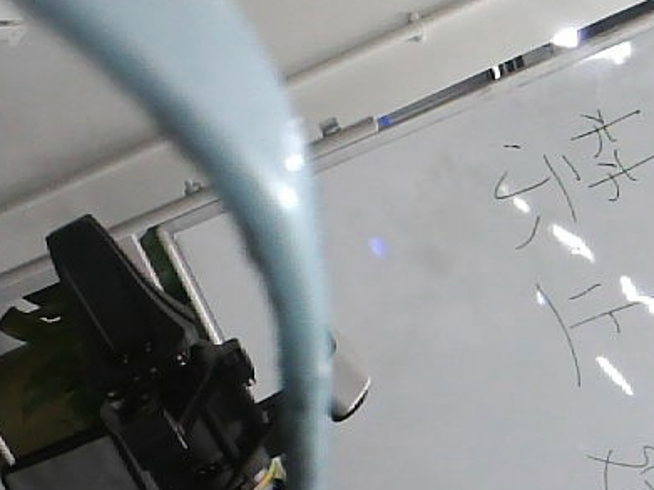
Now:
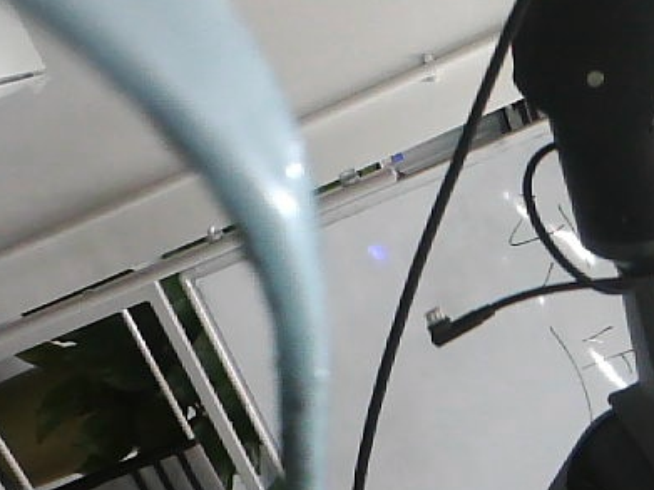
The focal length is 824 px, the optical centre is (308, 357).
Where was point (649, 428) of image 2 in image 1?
moved
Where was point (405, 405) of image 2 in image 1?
[389, 365]
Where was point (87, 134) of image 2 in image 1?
[69, 94]
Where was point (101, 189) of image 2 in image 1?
[83, 151]
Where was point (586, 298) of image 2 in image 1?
[573, 254]
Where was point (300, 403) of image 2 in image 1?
moved
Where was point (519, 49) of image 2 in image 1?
moved
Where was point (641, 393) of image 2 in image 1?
moved
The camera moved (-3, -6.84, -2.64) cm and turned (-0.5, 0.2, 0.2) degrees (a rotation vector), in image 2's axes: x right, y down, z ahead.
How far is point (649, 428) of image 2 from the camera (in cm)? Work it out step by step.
Same point in image 1: it moved, so can't triangulate
Estimated depth ≈ 40.9 cm
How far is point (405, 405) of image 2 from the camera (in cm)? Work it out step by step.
Same point in image 1: (389, 365)
Lens distortion: small
With the camera's turn undone = (389, 365) rotated by (0.5, -0.2, -0.2) degrees = (386, 358)
Parallax in y = 358 - 405 = -47 px
Pixels from centre = 358 - 357 = 1 px
Depth = (focal length × move down - pixels from centre × move ahead) / parallax = (824 × (-6.84) - 1 × (-2.64)) / (-47) = (-5636.16 - (-2.64)) / (-47) = -5633.52 / (-47) = 119.9 cm
